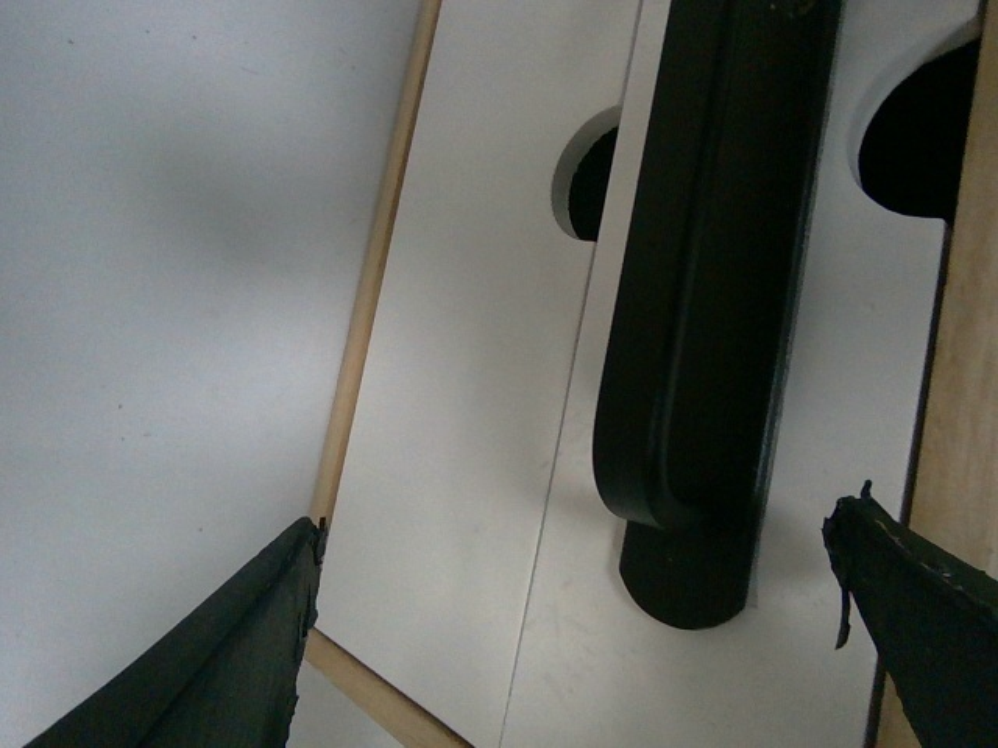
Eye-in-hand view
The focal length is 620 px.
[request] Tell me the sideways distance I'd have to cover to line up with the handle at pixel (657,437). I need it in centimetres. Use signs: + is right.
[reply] 2.1
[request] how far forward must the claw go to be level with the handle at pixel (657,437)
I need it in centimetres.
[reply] 1.8
